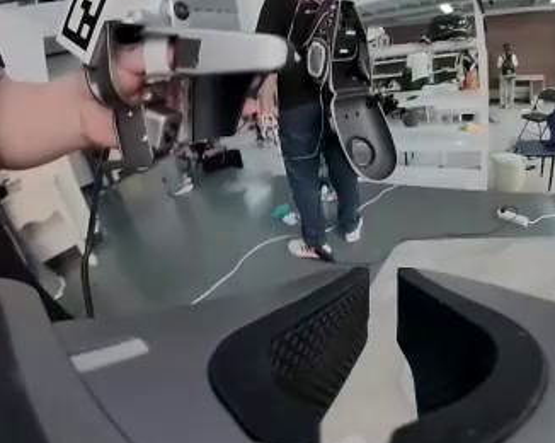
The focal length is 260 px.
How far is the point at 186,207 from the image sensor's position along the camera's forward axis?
9.642ft

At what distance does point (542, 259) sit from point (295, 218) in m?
1.89

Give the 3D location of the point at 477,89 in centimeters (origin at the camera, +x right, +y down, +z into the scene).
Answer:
(151.6, -98.7, 139.1)

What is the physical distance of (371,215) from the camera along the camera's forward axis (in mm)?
1825

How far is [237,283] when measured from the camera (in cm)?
168.2

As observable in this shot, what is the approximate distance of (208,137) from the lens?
0.24 metres

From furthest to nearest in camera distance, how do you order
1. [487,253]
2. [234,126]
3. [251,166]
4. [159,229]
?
[251,166], [159,229], [487,253], [234,126]

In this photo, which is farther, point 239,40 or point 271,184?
point 271,184

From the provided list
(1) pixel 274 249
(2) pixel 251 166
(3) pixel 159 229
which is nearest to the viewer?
(1) pixel 274 249

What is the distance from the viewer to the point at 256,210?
244.1 centimetres

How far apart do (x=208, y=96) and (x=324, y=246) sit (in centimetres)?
148.6

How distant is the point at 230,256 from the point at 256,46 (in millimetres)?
1849

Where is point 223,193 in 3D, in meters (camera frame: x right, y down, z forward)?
(-0.597, -0.295, 3.019)

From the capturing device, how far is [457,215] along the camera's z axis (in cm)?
143.7

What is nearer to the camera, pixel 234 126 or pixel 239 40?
pixel 239 40

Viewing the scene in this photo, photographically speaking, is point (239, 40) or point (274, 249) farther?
point (274, 249)

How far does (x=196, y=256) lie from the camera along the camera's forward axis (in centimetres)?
205.2

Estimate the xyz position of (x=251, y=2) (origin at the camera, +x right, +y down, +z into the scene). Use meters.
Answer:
(-0.439, -2.037, 2.030)

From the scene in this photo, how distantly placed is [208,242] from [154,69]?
2.07 m

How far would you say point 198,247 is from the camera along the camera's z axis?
2.15 m

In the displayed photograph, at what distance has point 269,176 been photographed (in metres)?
3.13

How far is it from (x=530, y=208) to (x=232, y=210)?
247.2 centimetres

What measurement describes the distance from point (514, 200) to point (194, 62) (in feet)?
6.51
